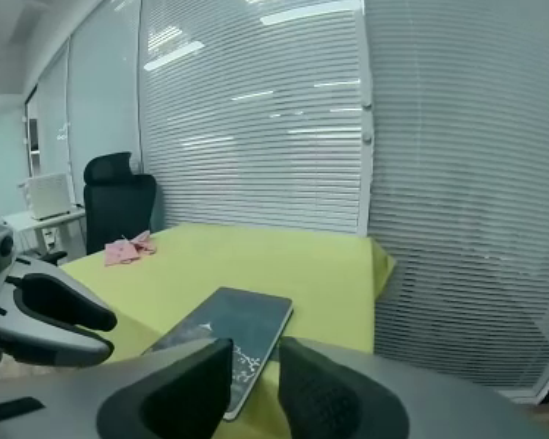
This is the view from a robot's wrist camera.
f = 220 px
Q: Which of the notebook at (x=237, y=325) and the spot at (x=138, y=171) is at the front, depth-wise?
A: Closer: the notebook at (x=237, y=325)
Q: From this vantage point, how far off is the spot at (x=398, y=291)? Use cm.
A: 72.4 centimetres, roughly.
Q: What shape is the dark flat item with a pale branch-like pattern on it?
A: Rectangular
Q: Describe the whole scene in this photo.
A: A table with a yellow-green cloth stands in an office-like room, holding a dark, flat book-like item and a crumpled pink cloth. Behind it are glass partitions with blinds and a black office chair, with a white desk further back on the left. Parts of grippers with dark fingers show at the left and along the bottom edge.
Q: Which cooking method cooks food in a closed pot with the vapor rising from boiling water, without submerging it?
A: Steaming
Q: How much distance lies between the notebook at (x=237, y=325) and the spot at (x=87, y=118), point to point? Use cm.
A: approx 174.7 centimetres
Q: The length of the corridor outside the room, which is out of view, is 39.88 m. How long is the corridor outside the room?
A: The corridor outside the room is 39.88 m long.
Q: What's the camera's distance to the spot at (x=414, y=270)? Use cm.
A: Estimated at 68.8 centimetres.
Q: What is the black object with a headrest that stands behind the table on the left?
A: An office chair
